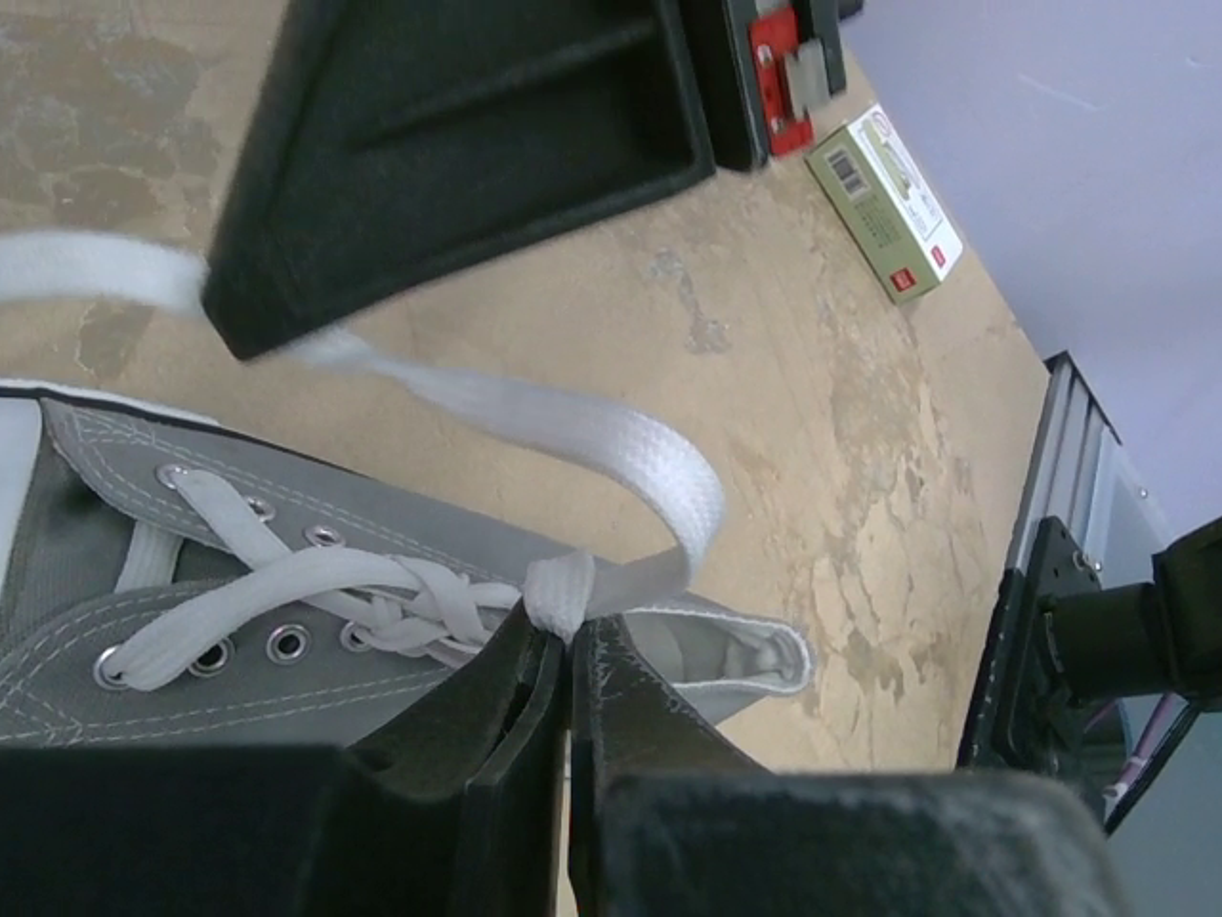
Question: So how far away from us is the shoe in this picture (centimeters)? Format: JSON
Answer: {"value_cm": 16.9}

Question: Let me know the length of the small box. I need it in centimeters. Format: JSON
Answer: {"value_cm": 11.1}

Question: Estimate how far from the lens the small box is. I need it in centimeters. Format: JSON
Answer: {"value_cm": 49.0}

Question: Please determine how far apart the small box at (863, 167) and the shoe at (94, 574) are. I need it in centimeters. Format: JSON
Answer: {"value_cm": 45.8}

